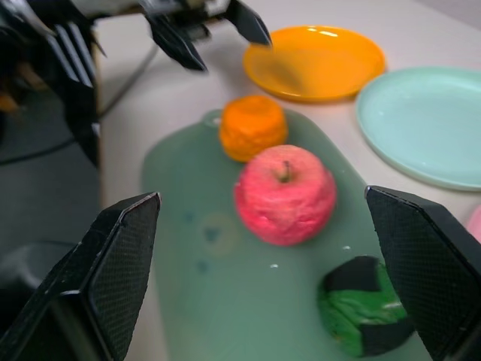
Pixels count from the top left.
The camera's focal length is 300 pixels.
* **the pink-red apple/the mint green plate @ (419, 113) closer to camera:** The pink-red apple.
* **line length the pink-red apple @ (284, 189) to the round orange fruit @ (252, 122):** 92 mm.
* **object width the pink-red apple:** 75 mm.
